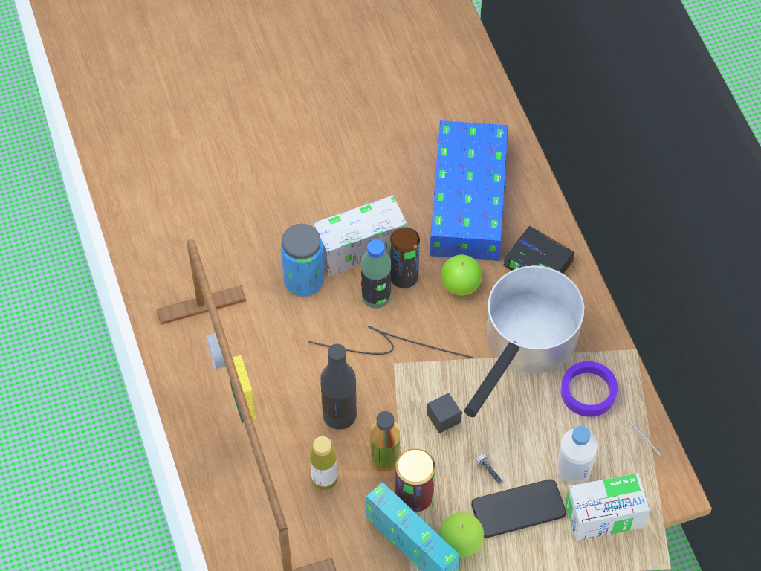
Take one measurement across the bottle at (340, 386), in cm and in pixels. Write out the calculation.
Physical span ≈ 5.8 cm
Edge pixels: (321, 387), (355, 386)
Span in pixels = √((355 − 321)² + (387 − 386)²) = 34 px
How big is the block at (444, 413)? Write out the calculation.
Physical span ≈ 5.6 cm
Edge pixels: (437, 398), (451, 427)
Span in pixels = √((451 − 437)² + (427 − 398)²) = 32 px
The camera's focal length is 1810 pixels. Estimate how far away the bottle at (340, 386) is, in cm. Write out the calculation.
Depth = focal length × physical span ÷ span in pixels = 1810 × 5.8 ÷ 34 = 308.8 cm
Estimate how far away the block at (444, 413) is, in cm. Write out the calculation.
Depth = focal length × physical span ÷ span in pixels = 1810 × 5.6 ÷ 32 = 316.8 cm
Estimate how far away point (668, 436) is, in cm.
317.4
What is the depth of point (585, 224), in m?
4.138
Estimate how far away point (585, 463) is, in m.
3.058
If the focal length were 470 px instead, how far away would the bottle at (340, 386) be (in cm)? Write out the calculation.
Depth = focal length × physical span ÷ span in pixels = 470 × 5.8 ÷ 34 = 80.2 cm
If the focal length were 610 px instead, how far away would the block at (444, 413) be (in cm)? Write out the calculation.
Depth = focal length × physical span ÷ span in pixels = 610 × 5.6 ÷ 32 = 106.8 cm
